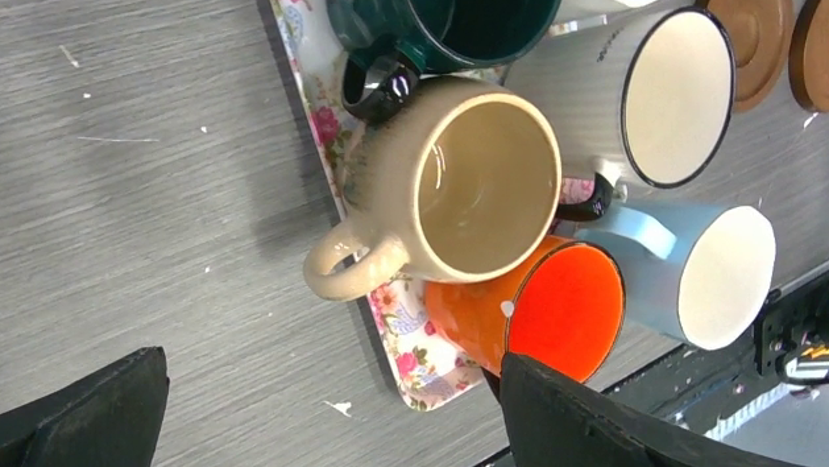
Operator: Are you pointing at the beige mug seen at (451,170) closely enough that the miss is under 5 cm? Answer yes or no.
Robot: No.
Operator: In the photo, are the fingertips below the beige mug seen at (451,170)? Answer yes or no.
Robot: Yes.
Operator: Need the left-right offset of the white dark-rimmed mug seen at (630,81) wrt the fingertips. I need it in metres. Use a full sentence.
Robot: Compared with the fingertips, the white dark-rimmed mug seen at (630,81) sits off to the side by 0.140 m to the right.
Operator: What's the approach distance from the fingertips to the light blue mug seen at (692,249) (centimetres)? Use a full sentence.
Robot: Along the gripper's pointing direction, the light blue mug seen at (692,249) lies ahead of the fingertips by 12.6 cm.
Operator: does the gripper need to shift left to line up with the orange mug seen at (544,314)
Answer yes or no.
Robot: No.
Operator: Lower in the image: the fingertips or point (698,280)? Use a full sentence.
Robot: The fingertips are lower in the image.
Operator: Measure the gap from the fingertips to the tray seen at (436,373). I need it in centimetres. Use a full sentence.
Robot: The distance separating the tray seen at (436,373) from the fingertips is 25.2 cm.
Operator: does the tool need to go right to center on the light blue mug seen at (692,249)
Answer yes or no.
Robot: Yes.
